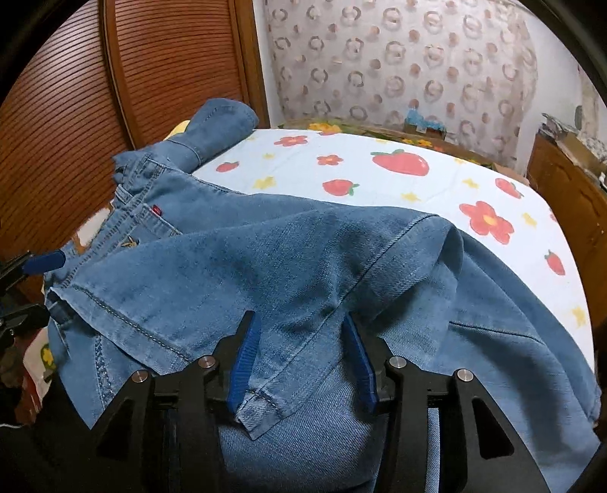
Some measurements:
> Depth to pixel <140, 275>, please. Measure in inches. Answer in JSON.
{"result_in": 4.4}
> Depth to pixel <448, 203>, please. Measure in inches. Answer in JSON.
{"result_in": 7.9}
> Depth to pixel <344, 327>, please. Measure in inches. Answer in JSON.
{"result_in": 3.9}
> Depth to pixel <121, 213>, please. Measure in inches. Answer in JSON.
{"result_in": 7.4}
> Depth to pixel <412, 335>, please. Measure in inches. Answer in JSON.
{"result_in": 3.8}
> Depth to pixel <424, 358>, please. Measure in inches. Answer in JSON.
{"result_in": 3.5}
